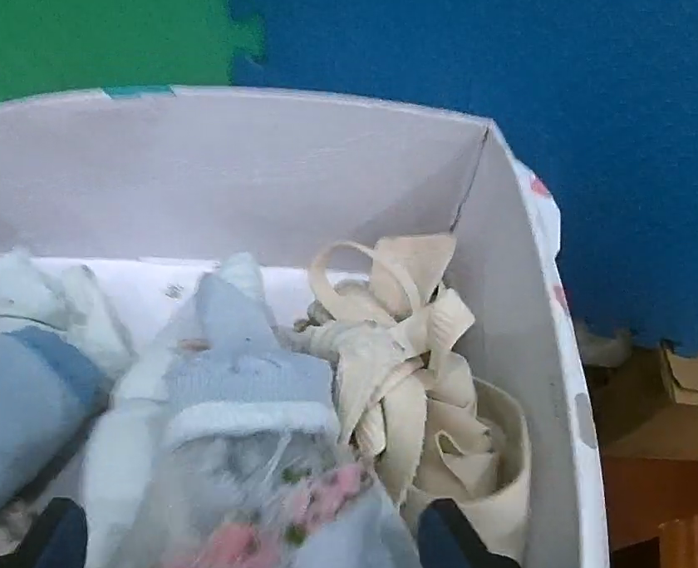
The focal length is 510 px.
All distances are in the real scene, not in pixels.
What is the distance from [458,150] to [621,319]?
0.433 meters

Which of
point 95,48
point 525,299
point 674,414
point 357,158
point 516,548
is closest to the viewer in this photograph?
point 516,548

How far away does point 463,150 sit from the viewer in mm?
228

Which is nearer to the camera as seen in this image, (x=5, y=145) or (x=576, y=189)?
(x=5, y=145)

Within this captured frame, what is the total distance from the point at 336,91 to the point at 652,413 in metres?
0.534

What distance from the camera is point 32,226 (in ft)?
0.798

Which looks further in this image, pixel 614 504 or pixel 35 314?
pixel 614 504

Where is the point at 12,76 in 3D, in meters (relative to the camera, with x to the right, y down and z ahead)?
(-0.258, -0.184, 0.326)

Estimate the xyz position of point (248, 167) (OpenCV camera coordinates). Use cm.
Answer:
(-4.5, -5.6, 23.4)

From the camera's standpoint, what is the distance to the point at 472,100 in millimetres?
372

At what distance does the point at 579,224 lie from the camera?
451mm

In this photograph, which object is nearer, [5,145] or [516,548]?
[516,548]

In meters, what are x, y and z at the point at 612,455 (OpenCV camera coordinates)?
(0.416, 0.237, 0.680)

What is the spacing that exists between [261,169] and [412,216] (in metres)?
0.078

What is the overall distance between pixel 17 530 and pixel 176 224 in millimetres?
170

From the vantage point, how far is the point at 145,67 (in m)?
0.346

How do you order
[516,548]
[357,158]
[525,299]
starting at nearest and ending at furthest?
1. [516,548]
2. [525,299]
3. [357,158]

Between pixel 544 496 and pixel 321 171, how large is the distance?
17.0 centimetres

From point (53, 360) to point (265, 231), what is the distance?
128 mm

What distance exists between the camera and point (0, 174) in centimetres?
21.6

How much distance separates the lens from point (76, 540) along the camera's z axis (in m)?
0.078

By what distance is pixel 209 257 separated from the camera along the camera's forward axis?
272mm

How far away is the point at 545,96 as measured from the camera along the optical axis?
362mm
